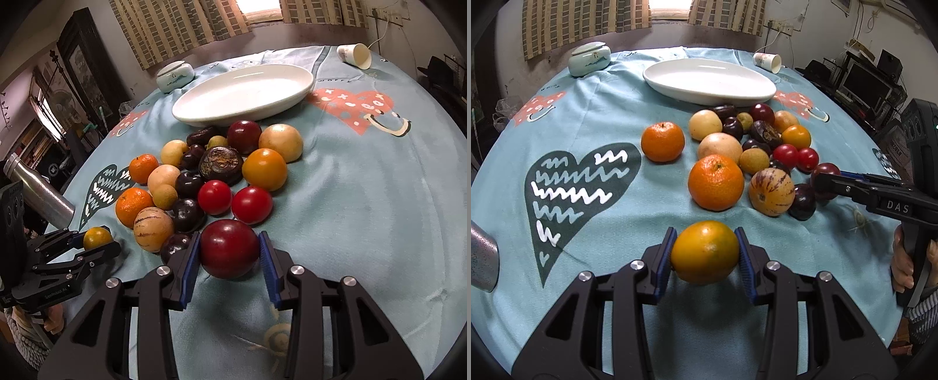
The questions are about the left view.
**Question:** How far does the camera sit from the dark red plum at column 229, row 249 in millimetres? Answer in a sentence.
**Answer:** Its depth is about 101 millimetres.

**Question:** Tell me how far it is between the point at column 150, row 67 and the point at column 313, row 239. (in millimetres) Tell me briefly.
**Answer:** Best guess: 1597 millimetres.

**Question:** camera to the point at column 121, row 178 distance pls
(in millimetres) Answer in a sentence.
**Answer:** It's about 269 millimetres away.

